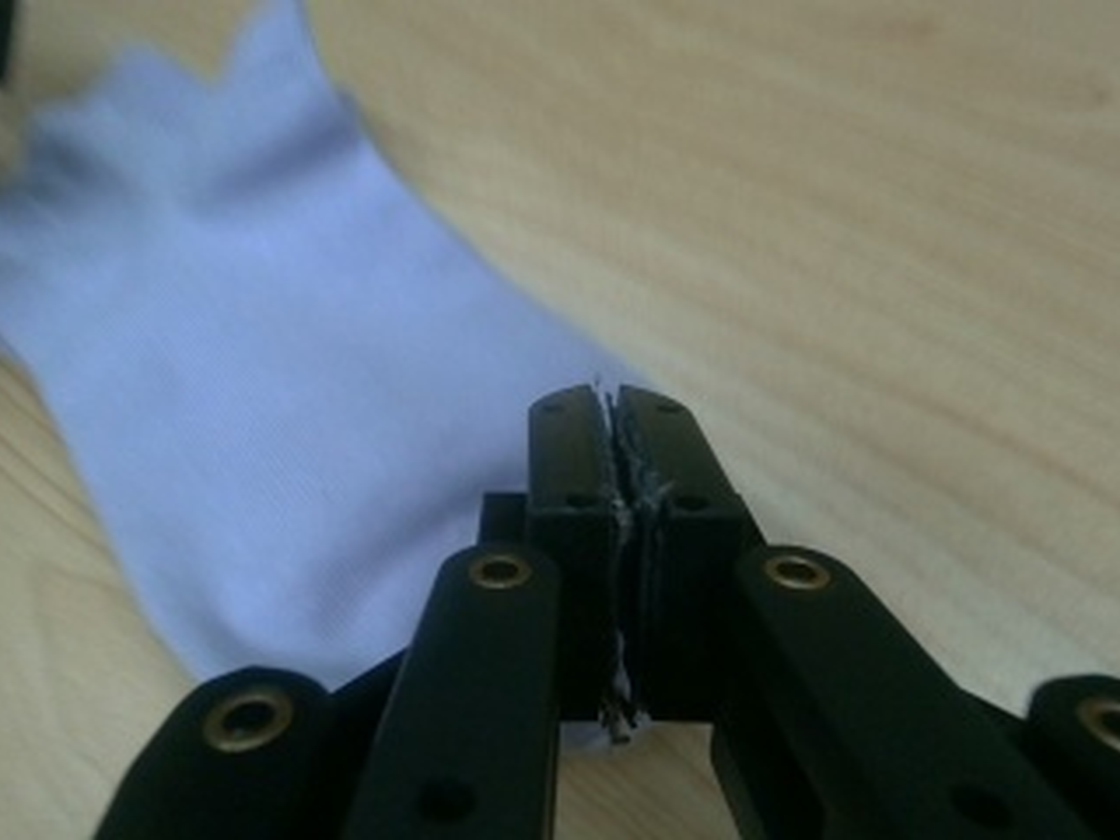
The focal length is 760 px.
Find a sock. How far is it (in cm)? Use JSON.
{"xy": [288, 358], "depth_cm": 15.1}
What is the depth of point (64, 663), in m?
0.128
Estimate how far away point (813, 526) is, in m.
0.128
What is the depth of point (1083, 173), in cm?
16.0
